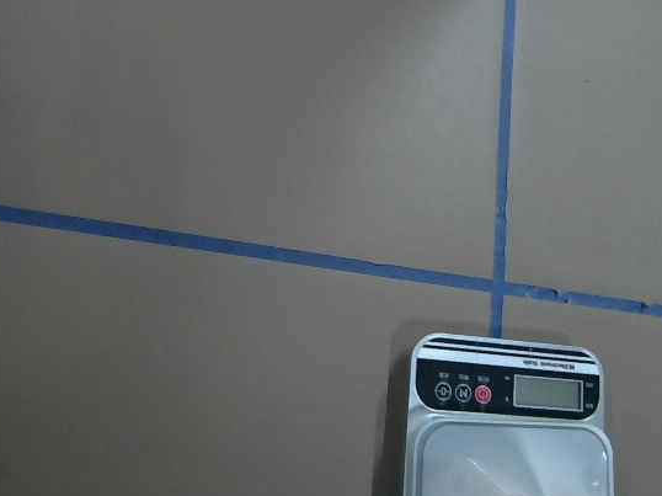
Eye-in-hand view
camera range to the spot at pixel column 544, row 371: 40.6 cm
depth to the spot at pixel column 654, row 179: 47.5 cm
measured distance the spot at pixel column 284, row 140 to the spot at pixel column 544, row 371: 25.0 cm
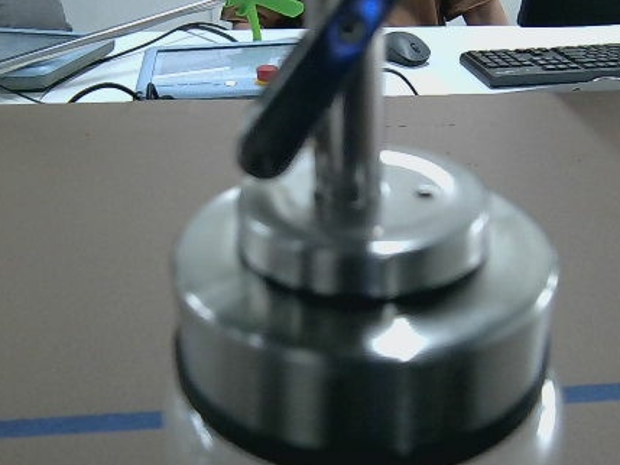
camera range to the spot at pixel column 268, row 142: 7.8 cm
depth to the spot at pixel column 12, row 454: 27.1 cm
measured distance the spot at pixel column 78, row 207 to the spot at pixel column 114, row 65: 65.3 cm
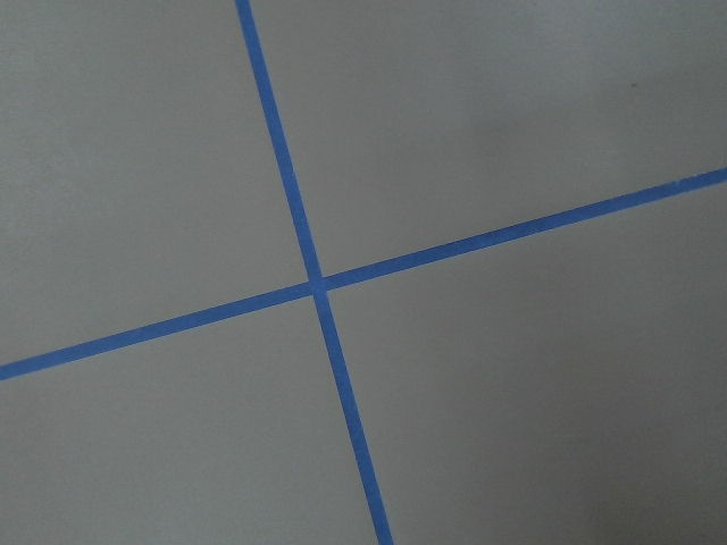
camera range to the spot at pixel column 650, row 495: 36.9 cm
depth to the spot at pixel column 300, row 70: 37.9 cm
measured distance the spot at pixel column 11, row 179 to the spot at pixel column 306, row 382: 25.1 cm
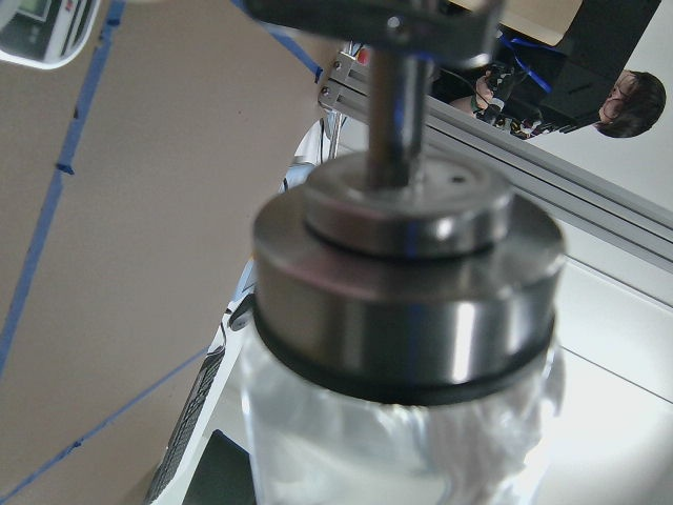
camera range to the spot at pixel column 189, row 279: 50.5 cm
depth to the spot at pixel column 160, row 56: 28.6 cm
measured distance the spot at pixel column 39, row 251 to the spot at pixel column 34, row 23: 13.7 cm
